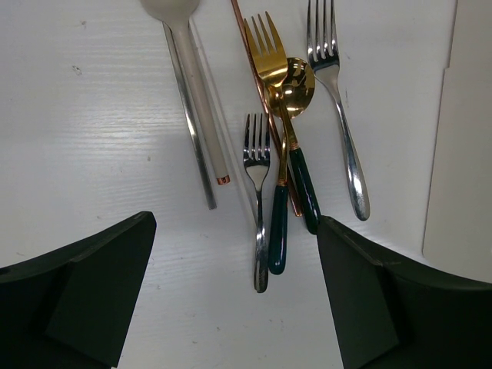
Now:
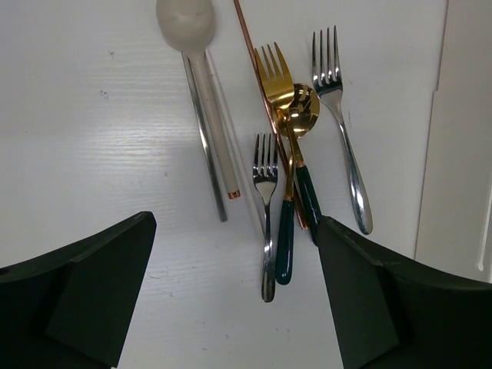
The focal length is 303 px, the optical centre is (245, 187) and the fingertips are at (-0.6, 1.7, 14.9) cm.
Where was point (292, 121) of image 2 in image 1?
[285, 99]
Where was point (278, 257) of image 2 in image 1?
[271, 245]
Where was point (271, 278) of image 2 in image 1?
[264, 268]
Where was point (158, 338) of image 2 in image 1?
[146, 332]
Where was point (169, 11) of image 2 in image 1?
out of view
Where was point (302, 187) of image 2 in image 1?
[296, 171]
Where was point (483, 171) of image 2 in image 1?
out of view
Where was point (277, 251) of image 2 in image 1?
[269, 239]
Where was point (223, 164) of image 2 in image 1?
[211, 148]
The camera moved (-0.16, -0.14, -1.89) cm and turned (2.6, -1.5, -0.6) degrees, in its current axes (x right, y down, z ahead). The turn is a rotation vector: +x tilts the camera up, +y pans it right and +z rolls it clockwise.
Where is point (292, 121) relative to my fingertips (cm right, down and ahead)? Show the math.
Same point in image 1: (285, 99)
Lens distortion: small
Without the rotation = (285, 99) rotated by (-2.6, 1.5, 0.6) degrees = (293, 114)
Disparity in y = 114 - 121 = -7 px, too small to triangulate
Depth by eye: about 25.4 cm
Right of the camera = (x - centre x) * depth / focal length = (292 - 245) * 25.4 / 303 = 3.9 cm
Down from the camera = (y - centre y) * depth / focal length = (121 - 187) * 25.4 / 303 = -5.5 cm
From the fingertips = (right, down, depth) - fingertips = (3.9, -5.5, 25.4) - (-0.6, 1.7, 14.9) = (4.5, -7.2, 10.5) cm
Between the fingers? no
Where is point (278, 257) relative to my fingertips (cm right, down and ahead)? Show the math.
Same point in image 1: (271, 245)
Lens distortion: small
Without the rotation = (271, 245) rotated by (-2.6, 1.5, 0.6) degrees = (279, 260)
Disparity in y = 260 - 257 = 3 px, too small to triangulate
Depth by eye: about 28.7 cm
Right of the camera = (x - centre x) * depth / focal length = (278 - 245) * 28.7 / 303 = 3.1 cm
Down from the camera = (y - centre y) * depth / focal length = (257 - 187) * 28.7 / 303 = 6.6 cm
From the fingertips = (right, down, depth) - fingertips = (3.1, 6.6, 28.7) - (-0.6, 1.7, 14.9) = (3.7, 4.9, 13.8) cm
Between the fingers? no
